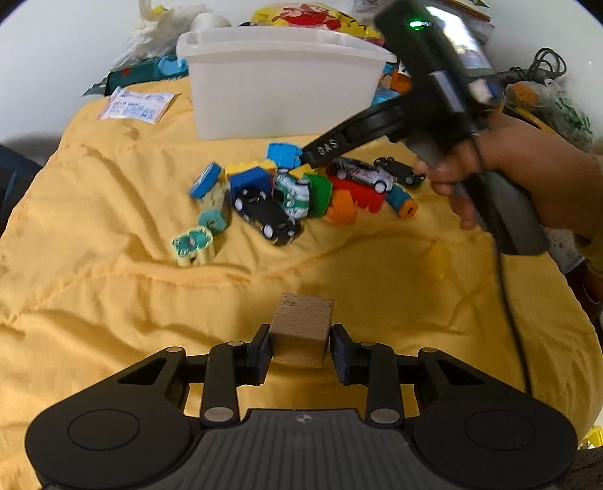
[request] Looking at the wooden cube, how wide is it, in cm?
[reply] It measures about 2.8 cm.
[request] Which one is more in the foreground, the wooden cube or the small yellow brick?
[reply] The wooden cube is closest.
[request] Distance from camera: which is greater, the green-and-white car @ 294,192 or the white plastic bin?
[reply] Probably the white plastic bin.
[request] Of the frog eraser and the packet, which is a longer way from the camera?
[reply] The packet, it's more distant.
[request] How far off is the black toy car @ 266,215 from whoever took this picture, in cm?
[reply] Close to 22.3 cm.
